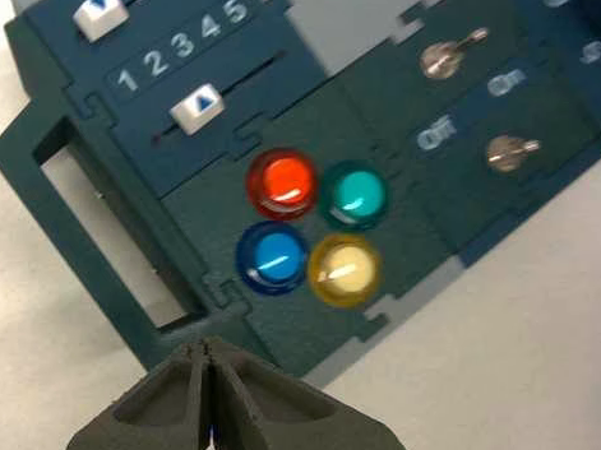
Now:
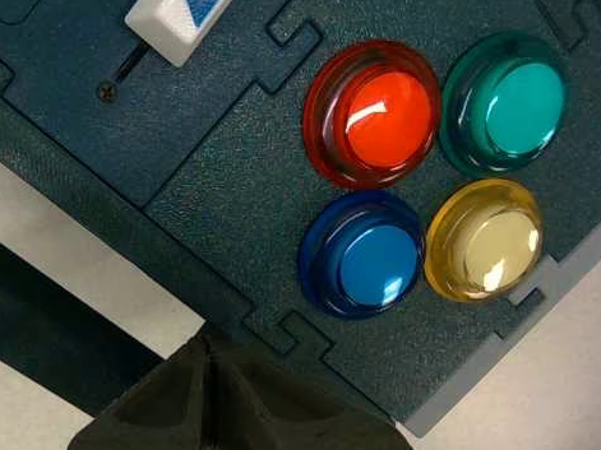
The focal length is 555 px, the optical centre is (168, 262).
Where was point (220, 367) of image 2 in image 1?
on the gripper
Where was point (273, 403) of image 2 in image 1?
on the gripper
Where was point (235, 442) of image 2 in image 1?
on the gripper
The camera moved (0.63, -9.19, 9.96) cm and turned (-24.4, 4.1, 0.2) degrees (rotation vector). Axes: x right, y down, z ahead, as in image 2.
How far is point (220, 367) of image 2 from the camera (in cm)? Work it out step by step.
Same point in image 1: it moves with the camera, so can't triangulate
Estimated depth: about 11.6 cm
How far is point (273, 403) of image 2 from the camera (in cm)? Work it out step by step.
Same point in image 1: it moves with the camera, so can't triangulate
Estimated depth: about 9.5 cm
